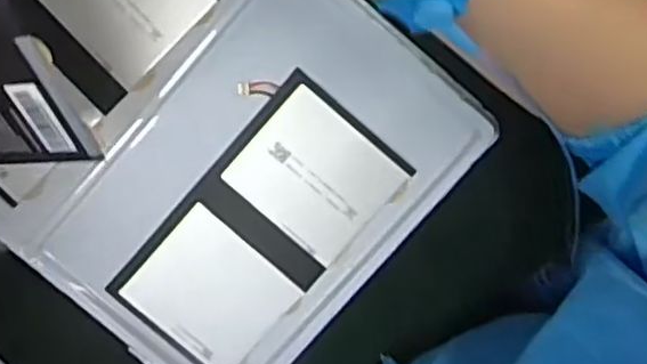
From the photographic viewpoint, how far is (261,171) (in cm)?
45.4

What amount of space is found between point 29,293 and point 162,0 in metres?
0.20

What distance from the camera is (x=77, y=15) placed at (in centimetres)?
42.7

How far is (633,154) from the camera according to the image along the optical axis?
0.39 metres

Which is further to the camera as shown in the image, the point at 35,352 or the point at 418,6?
the point at 35,352

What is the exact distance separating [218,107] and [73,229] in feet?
0.37

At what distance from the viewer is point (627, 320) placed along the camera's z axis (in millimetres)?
336

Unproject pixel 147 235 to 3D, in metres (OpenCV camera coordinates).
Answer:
(-0.105, 0.032, 0.458)

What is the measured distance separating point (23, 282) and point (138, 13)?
0.607ft

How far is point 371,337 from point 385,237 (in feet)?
0.23

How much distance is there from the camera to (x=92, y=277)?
45.5cm

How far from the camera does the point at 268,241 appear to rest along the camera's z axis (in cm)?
46.1

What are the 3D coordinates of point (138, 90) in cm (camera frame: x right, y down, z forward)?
(-10.7, -5.3, 44.0)

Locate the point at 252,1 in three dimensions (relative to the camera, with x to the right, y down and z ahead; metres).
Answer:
(-0.040, -0.102, 0.435)

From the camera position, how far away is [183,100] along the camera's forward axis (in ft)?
1.47

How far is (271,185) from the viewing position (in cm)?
45.6

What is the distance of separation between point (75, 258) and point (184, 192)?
7.5 cm

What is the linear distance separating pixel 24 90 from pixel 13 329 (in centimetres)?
21.8

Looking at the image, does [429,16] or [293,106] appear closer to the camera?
[429,16]

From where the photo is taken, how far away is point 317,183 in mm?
460

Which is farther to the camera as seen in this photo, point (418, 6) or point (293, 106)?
point (293, 106)
